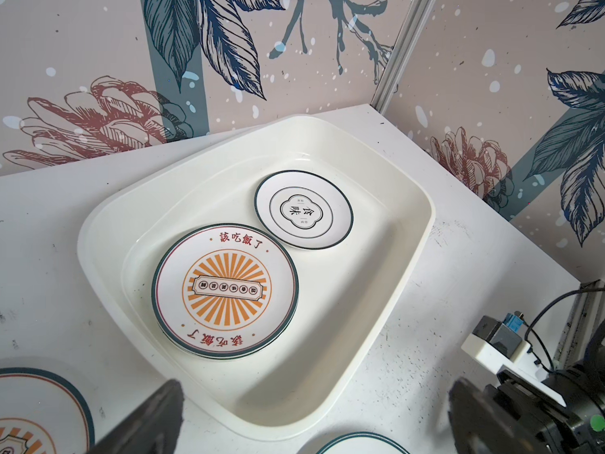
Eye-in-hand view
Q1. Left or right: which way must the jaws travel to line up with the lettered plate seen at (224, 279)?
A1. left

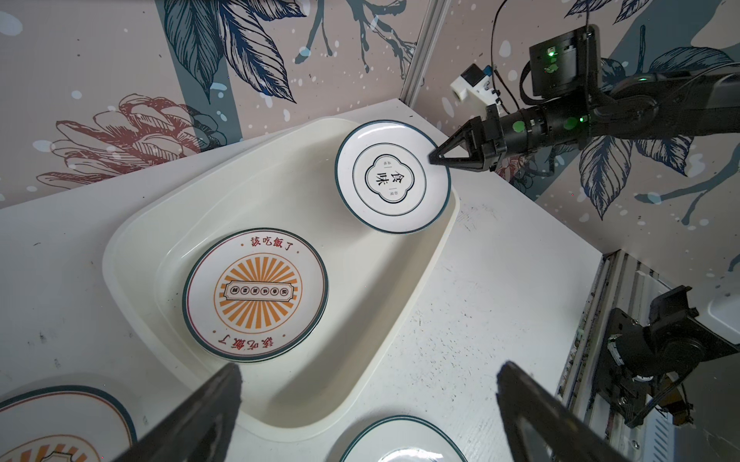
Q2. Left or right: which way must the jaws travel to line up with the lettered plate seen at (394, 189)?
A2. right

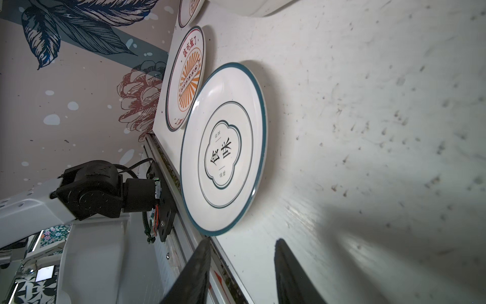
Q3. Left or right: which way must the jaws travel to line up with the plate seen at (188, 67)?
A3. left

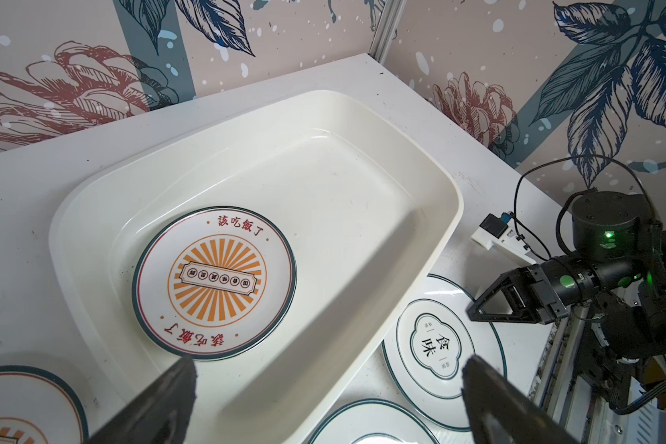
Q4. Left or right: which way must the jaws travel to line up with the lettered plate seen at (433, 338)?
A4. right

